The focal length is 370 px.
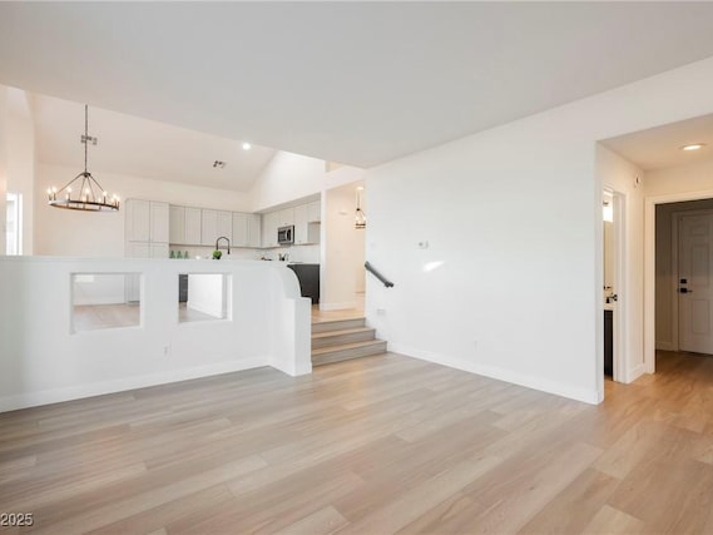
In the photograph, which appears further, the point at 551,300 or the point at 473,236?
the point at 473,236

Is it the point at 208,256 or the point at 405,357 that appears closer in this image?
the point at 405,357

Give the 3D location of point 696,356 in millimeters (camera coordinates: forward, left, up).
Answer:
(5151, -4768, -1250)

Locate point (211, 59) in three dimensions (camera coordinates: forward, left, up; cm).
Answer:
(295, 114, 163)

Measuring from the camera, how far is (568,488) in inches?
85.1

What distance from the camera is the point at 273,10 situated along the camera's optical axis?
2.40 m

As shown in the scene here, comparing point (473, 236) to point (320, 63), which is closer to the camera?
point (320, 63)

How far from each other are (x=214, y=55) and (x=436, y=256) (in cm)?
333

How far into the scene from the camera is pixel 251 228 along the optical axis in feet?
34.7

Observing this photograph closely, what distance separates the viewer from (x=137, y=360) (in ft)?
12.9

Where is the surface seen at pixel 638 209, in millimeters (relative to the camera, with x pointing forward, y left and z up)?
(4405, -3375, 688)

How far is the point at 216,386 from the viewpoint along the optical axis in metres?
4.02

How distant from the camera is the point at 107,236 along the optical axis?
858 centimetres

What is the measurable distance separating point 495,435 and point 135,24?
12.7ft

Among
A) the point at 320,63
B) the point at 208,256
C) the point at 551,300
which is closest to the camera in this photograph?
the point at 320,63

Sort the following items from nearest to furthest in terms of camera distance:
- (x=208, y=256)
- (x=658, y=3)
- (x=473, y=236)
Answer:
(x=658, y=3)
(x=473, y=236)
(x=208, y=256)

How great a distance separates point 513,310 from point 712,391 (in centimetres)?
210

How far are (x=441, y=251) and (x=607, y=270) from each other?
6.78 feet

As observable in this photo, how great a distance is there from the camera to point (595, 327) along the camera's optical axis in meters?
3.48

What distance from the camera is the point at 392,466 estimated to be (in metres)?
2.40

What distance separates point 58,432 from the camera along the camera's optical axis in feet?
9.49

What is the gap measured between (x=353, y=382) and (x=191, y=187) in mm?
7827

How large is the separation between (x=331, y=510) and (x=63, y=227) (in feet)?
29.4
